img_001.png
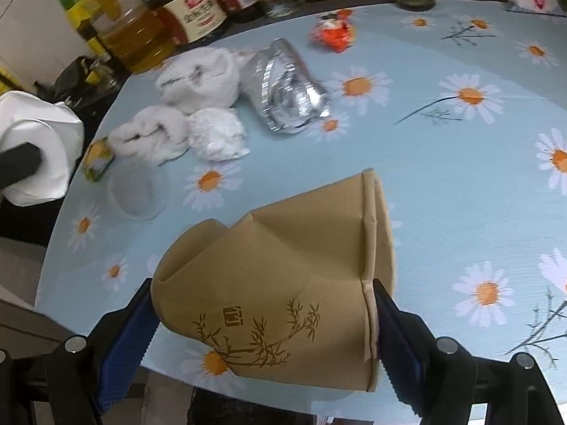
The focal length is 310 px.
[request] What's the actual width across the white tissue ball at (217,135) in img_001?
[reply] Around 5.0 centimetres.
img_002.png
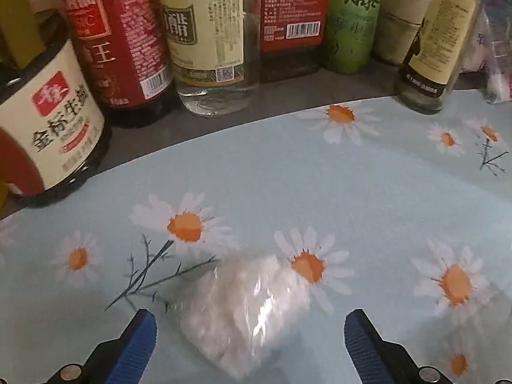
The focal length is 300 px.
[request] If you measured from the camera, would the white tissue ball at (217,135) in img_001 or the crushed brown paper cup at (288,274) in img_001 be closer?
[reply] The crushed brown paper cup.
